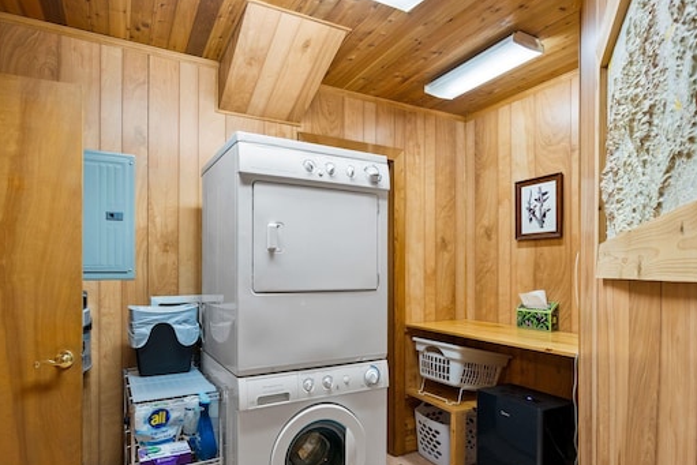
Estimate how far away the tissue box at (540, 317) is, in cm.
258.4
